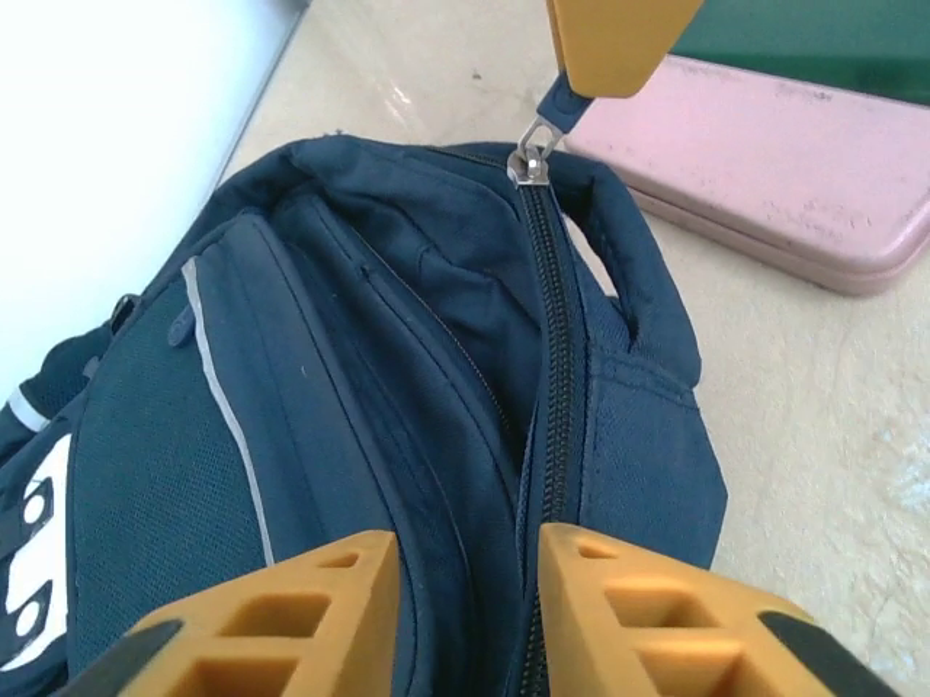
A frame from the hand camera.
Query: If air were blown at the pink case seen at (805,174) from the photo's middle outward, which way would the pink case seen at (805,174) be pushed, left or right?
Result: Right
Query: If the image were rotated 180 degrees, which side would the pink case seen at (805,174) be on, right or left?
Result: Left
